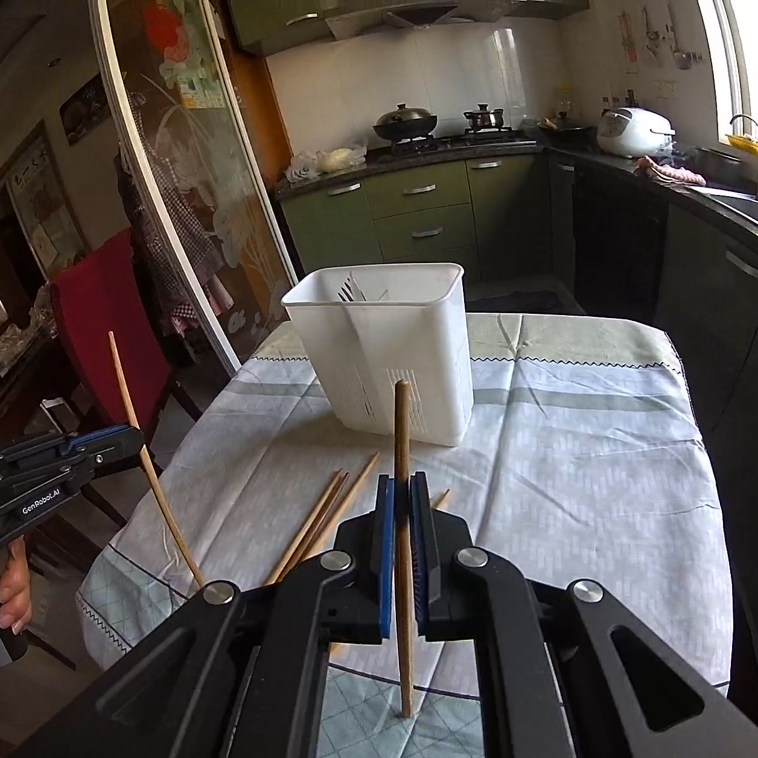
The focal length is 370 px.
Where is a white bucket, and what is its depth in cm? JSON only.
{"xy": [403, 328], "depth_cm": 25.9}
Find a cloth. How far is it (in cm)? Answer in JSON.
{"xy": [580, 467], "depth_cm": 29.6}
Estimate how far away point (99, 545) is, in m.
1.222
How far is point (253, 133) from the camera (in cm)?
133.9
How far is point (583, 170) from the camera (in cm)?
107.9
